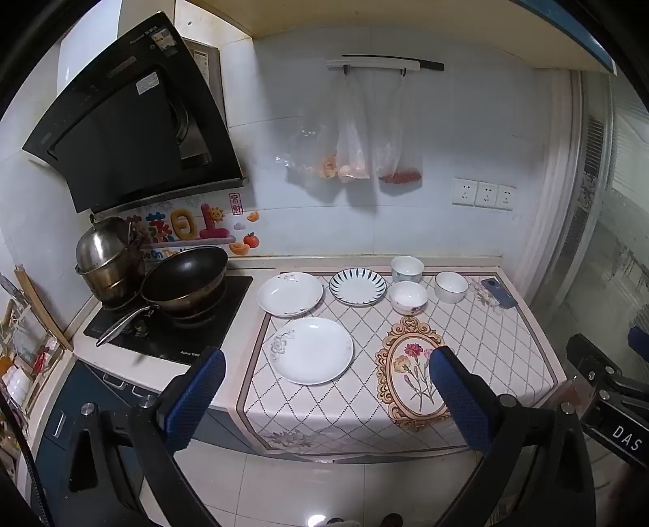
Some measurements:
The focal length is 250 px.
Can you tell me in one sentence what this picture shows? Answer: Robot grippers reach toward a kitchen counter where plates and bowls sit on a patterned mat, next to a black stove with a pot and a pan under a range hood.
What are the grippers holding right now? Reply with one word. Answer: Nothing
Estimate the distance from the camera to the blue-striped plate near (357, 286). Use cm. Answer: approx. 81.2cm
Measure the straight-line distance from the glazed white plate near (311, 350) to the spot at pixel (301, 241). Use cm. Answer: approx. 40.3cm
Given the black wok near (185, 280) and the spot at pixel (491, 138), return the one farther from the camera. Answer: the black wok near (185, 280)
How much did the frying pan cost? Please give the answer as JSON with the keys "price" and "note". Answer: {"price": null, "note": "The photo doesn't show what the pan cost, so I can't tell."}
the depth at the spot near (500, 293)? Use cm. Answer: approx. 72.2cm
